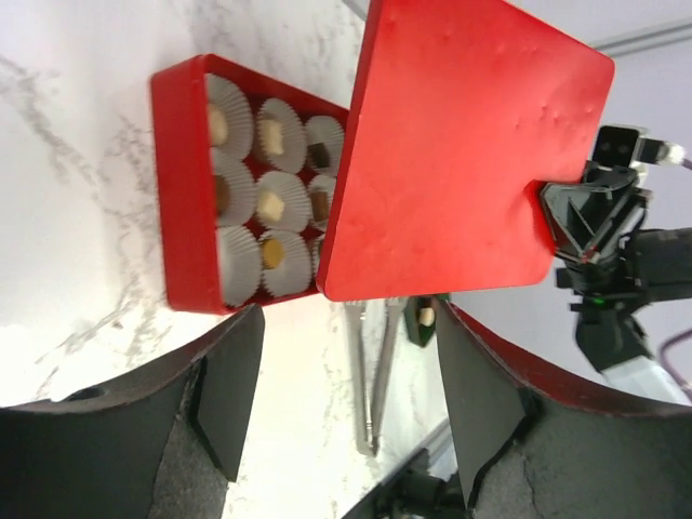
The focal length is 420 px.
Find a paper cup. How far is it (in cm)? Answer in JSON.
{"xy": [287, 280], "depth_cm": 44.1}
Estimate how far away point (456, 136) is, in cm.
27.5
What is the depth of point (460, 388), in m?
0.115
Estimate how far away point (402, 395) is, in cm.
72.0
